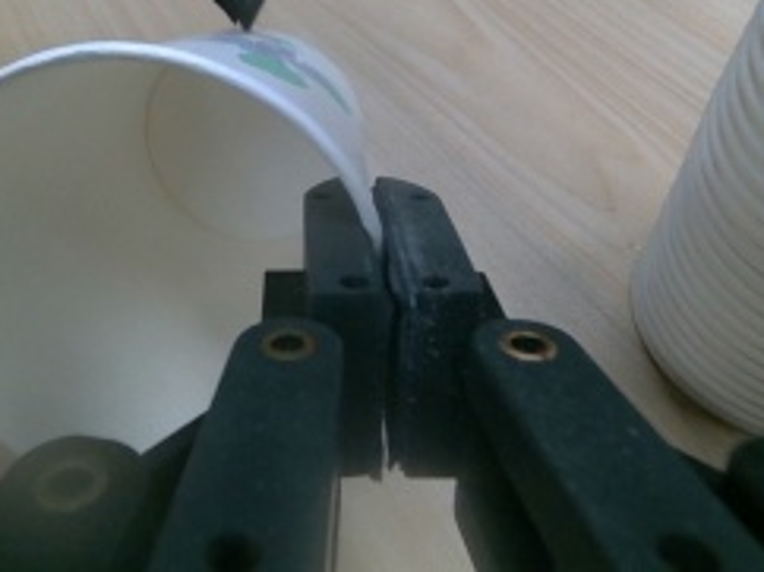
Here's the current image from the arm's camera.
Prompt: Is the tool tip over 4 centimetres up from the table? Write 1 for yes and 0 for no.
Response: 1

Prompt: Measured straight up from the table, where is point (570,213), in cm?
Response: 0.0 centimetres

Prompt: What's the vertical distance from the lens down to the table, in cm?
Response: 18.9 centimetres

